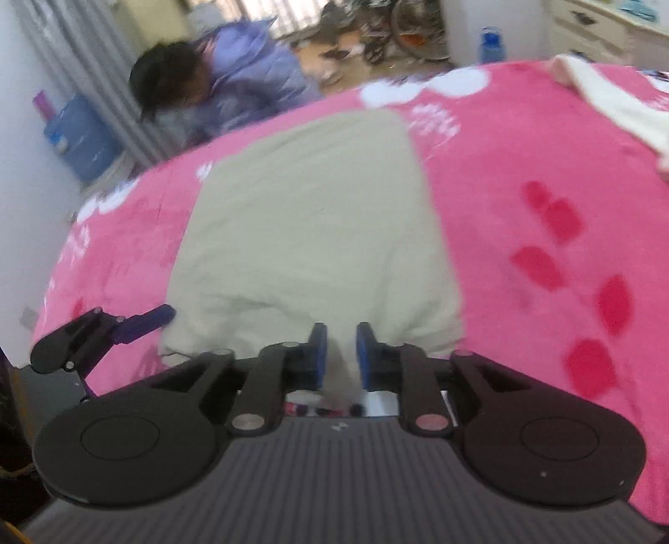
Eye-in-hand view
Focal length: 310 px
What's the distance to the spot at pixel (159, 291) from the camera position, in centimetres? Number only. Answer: 29.1
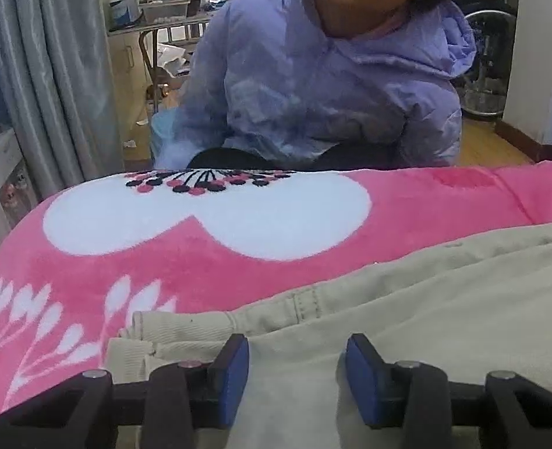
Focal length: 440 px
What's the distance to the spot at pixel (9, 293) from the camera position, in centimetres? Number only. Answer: 19.3
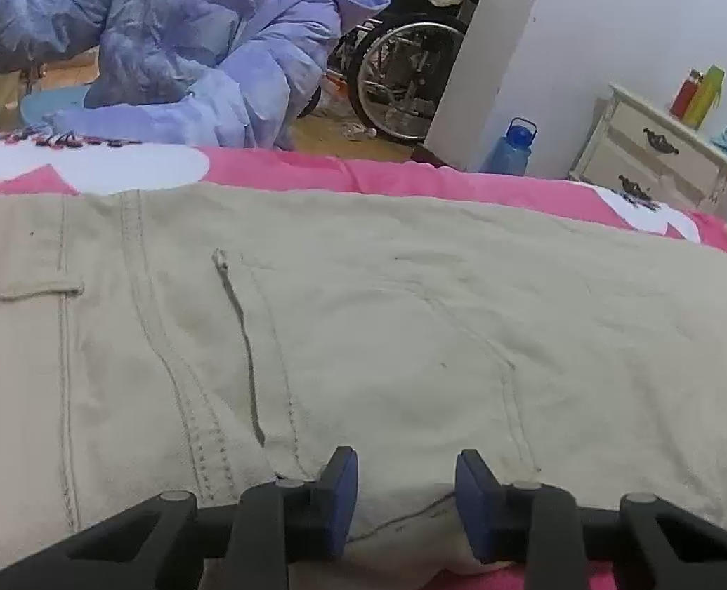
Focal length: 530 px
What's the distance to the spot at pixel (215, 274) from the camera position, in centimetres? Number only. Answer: 20.1
